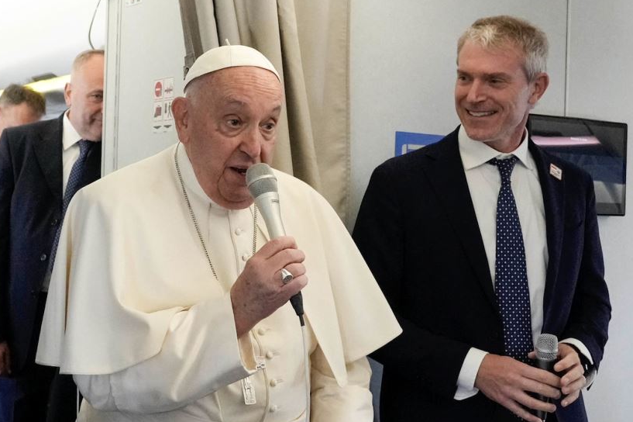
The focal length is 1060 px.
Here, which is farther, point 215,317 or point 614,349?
point 614,349

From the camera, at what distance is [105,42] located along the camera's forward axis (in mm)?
3534

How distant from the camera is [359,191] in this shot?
3.56 m

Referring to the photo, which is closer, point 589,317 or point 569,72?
point 589,317

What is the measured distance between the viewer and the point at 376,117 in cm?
361

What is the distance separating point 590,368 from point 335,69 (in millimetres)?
1196

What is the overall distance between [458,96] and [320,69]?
439 mm

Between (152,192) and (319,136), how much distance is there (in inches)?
34.9

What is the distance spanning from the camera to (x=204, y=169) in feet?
8.63

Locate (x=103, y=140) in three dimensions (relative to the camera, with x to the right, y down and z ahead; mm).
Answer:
(-713, -235, 3506)

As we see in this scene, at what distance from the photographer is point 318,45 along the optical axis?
132 inches

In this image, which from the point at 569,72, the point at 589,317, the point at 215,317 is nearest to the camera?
the point at 215,317

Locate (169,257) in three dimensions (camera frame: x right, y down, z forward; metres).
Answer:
(-0.36, 0.11, 2.55)

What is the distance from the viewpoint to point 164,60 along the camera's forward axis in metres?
3.34

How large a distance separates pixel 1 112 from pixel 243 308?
404 centimetres

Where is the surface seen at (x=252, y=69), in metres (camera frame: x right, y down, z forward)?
(-0.16, -0.35, 2.61)

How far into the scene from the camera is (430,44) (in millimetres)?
3752

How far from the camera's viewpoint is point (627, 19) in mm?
4339

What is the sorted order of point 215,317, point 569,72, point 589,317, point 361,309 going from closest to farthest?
point 215,317 < point 361,309 < point 589,317 < point 569,72

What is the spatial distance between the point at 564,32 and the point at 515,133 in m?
1.03

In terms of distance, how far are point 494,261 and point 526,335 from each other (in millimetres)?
233

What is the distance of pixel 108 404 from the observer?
7.98 ft

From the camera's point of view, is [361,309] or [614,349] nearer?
[361,309]
